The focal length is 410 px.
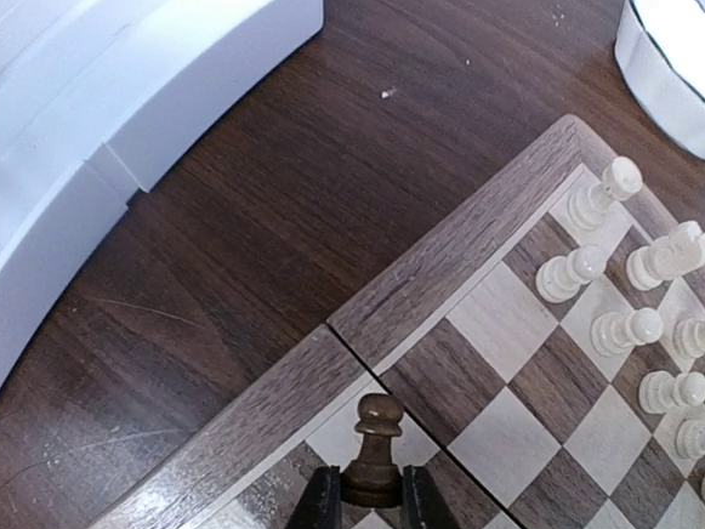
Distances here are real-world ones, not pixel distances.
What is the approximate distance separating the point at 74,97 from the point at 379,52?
0.170 metres

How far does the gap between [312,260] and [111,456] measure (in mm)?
116

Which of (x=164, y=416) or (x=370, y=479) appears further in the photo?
(x=164, y=416)

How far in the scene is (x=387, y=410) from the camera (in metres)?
0.093

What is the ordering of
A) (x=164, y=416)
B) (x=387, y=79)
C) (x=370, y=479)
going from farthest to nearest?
1. (x=387, y=79)
2. (x=164, y=416)
3. (x=370, y=479)

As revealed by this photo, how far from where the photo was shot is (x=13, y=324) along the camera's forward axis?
129 mm

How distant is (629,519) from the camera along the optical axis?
0.350 feet

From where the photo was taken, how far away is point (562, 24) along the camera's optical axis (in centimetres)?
21.5

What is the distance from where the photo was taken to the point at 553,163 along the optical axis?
15.0 cm

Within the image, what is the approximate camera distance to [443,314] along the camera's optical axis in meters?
0.129

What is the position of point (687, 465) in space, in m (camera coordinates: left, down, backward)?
(-0.134, 0.081, -0.113)

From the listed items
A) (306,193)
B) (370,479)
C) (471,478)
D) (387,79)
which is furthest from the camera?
(387,79)

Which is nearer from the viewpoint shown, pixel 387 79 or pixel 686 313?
pixel 686 313

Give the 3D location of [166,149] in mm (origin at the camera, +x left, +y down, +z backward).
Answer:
(80, -49, -161)

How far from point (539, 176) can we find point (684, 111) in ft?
0.394

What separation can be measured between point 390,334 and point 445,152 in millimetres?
94

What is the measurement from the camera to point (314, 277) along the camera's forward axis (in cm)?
15.8

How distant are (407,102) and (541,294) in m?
0.111

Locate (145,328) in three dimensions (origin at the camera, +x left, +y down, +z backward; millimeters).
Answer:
(83, 25, -150)

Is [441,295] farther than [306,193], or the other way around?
[306,193]

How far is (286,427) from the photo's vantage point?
117mm

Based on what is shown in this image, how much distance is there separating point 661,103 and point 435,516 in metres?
0.237

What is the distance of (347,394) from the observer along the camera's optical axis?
0.121 m
